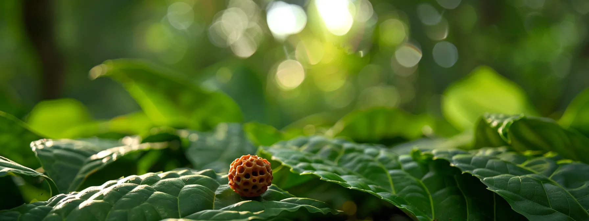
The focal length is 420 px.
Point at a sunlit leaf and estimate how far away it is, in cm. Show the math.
Location: (170, 95)
Edge pixels: (96, 66), (238, 121)
Span in pixels = √((238 - 96)² + (121 - 66)²) = 152 px
Real span ≈ 10.8 cm
Depth = focal length × real span / span in pixels = 420 × 10.8 / 152 = 29.8 cm
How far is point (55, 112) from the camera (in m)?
0.39
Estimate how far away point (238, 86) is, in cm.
39.2
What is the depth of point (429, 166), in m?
0.19
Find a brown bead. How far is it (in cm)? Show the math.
Location: (249, 175)
Edge pixels: (227, 178), (271, 171)
Span in pixels = √((271 - 227)² + (178 - 171)²) = 45 px
Real span ≈ 1.8 cm
Depth = focal length × real span / span in pixels = 420 × 1.8 / 45 = 16.8 cm
